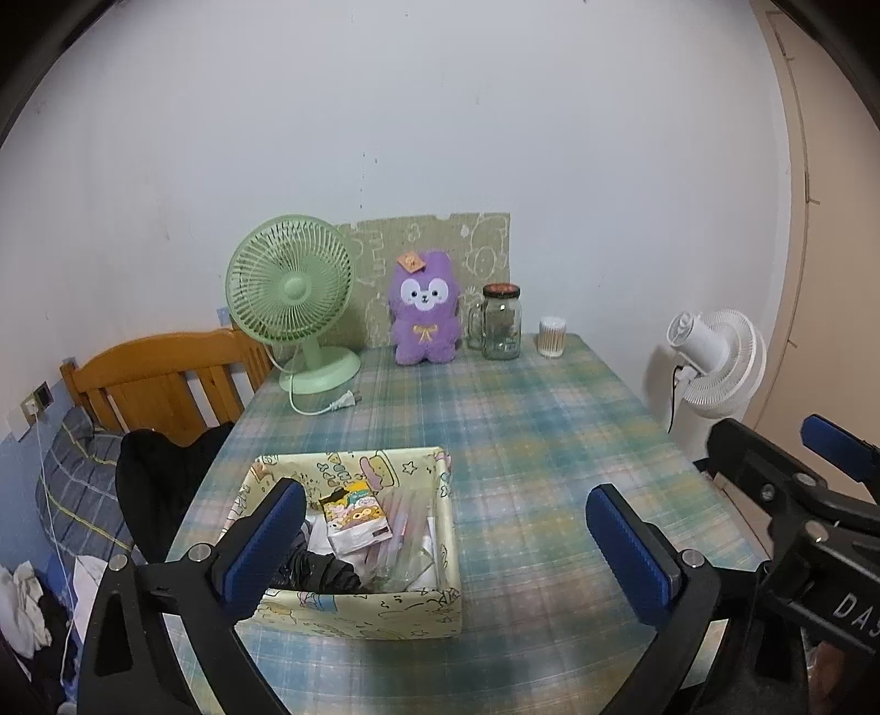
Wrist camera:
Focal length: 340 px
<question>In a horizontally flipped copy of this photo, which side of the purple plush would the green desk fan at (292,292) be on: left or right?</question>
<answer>Right</answer>
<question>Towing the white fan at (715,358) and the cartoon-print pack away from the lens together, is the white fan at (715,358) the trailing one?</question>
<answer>No</answer>
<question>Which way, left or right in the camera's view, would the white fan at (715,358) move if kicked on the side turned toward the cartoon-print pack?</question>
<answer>Right</answer>
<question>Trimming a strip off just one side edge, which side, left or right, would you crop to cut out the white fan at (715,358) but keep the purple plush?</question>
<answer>Right</answer>
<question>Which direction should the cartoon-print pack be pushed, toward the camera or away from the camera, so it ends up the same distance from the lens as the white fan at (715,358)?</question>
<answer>Away from the camera</answer>
